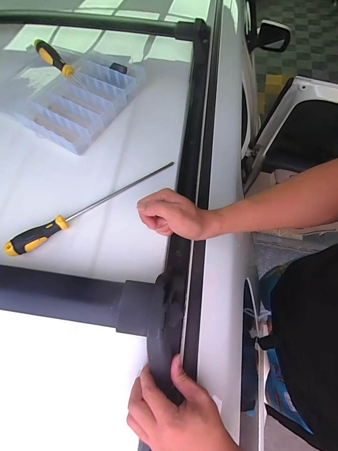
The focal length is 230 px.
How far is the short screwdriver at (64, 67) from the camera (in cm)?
54.6
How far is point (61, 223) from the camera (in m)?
0.43
